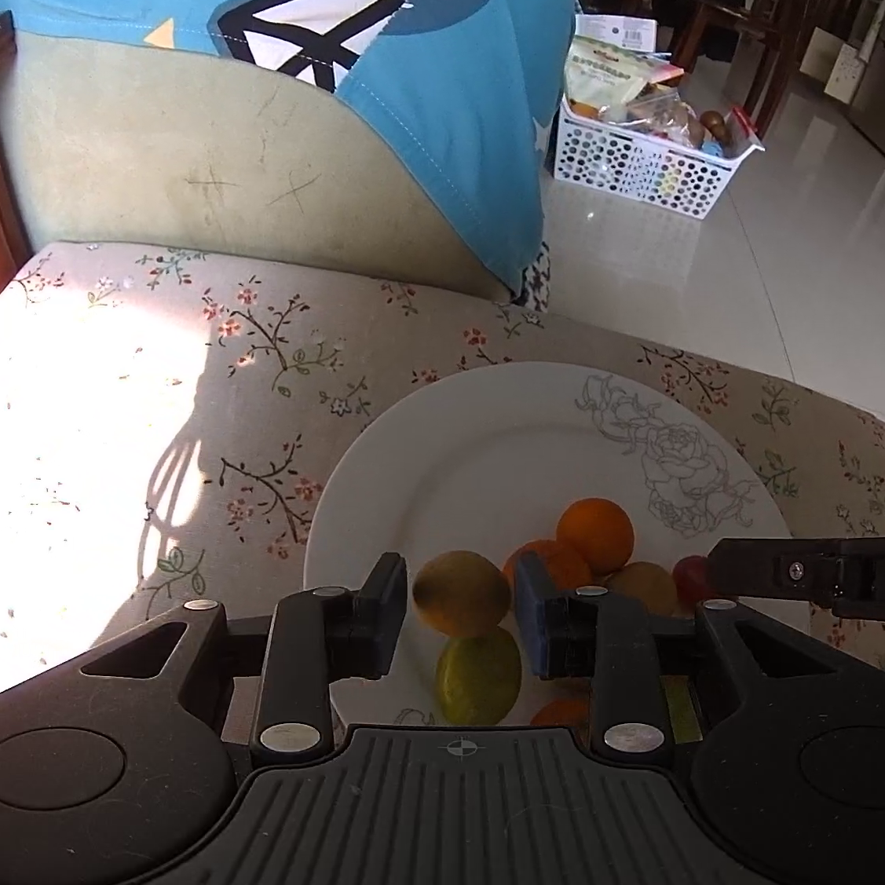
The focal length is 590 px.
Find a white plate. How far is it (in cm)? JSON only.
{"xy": [477, 462], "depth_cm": 24.3}
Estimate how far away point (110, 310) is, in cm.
27.0
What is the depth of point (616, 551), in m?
0.206
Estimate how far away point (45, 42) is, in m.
0.202
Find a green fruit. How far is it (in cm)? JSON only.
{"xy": [477, 671], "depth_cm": 17.2}
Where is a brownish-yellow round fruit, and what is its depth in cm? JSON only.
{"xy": [460, 594], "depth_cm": 13.7}
